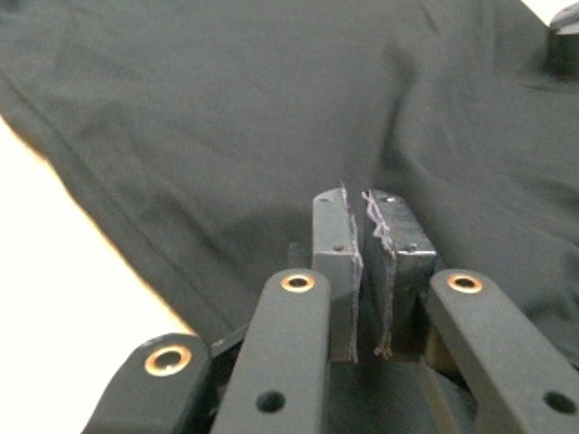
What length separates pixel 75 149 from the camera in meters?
0.164

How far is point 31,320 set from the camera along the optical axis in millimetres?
134

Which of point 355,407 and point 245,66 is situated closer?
point 355,407

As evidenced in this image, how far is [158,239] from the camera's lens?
6.10 inches

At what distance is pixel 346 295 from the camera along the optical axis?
0.082m

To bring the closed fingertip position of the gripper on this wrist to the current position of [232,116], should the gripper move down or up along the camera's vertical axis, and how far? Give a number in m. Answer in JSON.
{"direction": "up", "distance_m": 0.051}

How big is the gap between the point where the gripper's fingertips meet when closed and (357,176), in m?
0.081

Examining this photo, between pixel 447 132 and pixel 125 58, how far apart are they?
6.64 inches

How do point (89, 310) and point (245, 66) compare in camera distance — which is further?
point (245, 66)

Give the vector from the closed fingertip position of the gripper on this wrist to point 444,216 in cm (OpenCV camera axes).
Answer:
(5.2, -0.2, 6.1)

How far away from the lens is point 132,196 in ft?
0.523

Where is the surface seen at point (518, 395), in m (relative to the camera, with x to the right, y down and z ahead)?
(0.029, 0.022, 0.047)

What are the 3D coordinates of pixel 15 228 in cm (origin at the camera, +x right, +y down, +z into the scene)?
(-9.7, 0.4, 14.6)

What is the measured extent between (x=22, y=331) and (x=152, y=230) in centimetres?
5.2

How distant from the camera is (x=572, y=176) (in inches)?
7.94

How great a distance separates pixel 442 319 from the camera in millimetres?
66

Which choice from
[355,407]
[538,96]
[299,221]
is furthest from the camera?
[538,96]

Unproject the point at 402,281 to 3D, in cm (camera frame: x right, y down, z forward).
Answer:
(2.3, 1.3, 7.9)

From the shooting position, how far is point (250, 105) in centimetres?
19.9

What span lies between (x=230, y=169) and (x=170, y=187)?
0.089 feet

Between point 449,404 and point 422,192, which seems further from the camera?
point 422,192

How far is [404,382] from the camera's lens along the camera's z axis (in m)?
0.125

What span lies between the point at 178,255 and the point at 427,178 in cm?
11.5

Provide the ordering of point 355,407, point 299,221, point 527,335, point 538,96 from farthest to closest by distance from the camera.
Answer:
point 538,96, point 299,221, point 355,407, point 527,335

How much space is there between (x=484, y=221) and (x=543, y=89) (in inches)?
4.83

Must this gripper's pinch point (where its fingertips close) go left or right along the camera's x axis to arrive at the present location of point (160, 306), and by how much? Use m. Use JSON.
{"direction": "left", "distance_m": 0.064}

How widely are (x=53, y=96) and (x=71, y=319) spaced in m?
0.098
